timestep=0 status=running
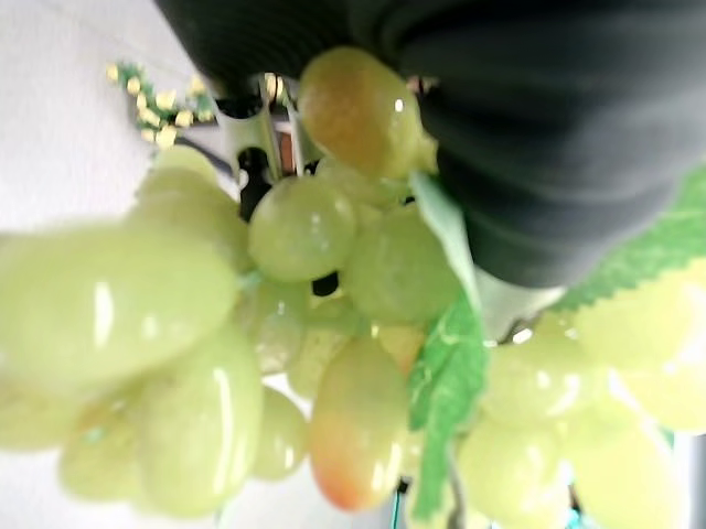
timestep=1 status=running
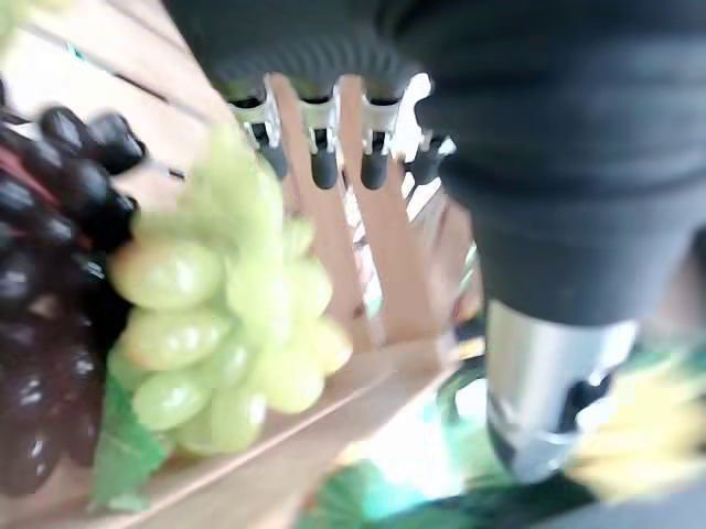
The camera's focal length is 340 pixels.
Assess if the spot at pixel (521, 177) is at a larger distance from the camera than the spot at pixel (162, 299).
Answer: no
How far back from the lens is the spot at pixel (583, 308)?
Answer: about 2.9 inches
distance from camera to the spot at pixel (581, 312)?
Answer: about 2.9 inches
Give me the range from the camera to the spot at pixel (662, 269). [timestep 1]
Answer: about 2.7 inches
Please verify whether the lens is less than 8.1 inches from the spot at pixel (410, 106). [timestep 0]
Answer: yes
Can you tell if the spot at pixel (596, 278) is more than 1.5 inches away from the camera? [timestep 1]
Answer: yes
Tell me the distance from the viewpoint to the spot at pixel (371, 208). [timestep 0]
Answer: about 4.2 inches
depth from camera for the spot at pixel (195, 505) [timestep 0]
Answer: about 3.0 inches
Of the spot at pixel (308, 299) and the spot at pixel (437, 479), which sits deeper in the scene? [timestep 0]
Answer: the spot at pixel (308, 299)
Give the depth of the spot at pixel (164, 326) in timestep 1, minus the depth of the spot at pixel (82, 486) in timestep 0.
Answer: 1.1 inches
